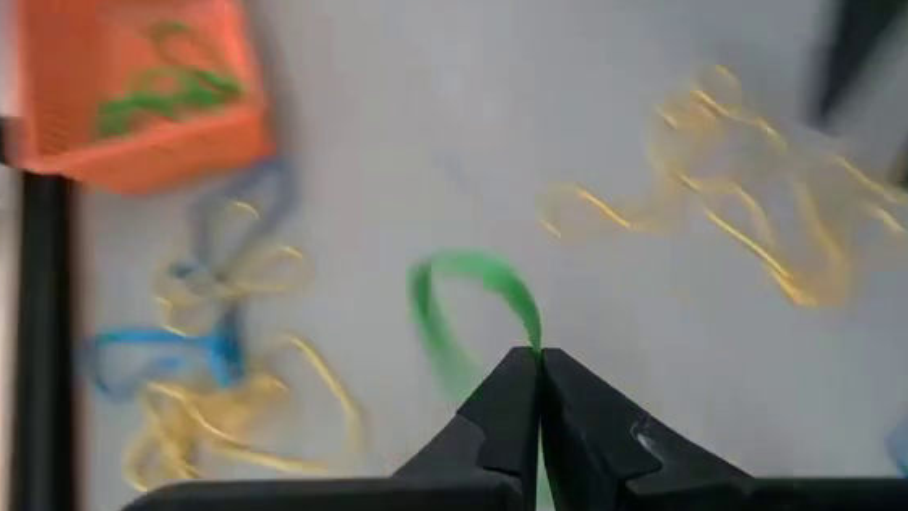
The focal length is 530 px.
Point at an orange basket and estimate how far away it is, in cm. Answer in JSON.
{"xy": [86, 49], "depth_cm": 31.5}
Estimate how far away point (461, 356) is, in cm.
27.4
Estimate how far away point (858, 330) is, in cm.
27.9
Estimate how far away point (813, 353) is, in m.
0.275
